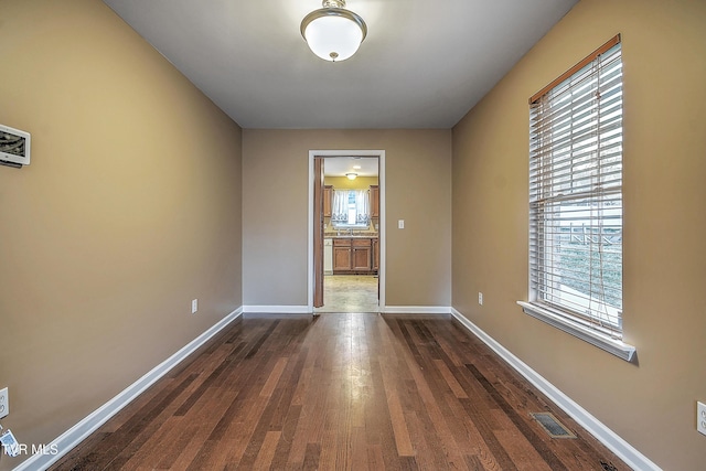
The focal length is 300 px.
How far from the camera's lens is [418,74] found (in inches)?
98.1

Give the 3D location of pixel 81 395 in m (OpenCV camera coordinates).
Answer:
(-1.42, 0.84, 1.59)

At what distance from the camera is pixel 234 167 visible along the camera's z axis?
363 centimetres

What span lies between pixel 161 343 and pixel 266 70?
227 centimetres

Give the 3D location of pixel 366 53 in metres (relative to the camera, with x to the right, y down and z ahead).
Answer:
(0.10, -1.31, 2.18)

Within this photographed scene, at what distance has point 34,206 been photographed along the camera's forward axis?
1.36 metres

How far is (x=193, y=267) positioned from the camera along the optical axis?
2705 millimetres

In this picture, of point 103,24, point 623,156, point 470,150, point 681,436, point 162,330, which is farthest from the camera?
point 470,150

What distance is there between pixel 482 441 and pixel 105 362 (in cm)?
212

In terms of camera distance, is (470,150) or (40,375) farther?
(470,150)

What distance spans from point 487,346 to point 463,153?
2.08 m

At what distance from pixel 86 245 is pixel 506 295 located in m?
2.89

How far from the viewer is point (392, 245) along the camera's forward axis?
3914 millimetres

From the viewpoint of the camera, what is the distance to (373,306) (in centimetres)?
429

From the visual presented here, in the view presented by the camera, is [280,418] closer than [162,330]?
Yes

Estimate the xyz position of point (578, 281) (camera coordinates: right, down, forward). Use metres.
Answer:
(1.32, 0.27, 1.77)

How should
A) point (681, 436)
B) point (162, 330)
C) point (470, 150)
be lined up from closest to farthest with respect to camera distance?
1. point (681, 436)
2. point (162, 330)
3. point (470, 150)

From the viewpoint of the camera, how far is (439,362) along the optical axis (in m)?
2.48

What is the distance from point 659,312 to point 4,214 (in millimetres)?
2754

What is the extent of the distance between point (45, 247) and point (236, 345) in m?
1.77

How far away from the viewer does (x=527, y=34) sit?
2.00 m

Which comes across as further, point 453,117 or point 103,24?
point 453,117

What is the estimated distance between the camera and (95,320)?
1682 mm
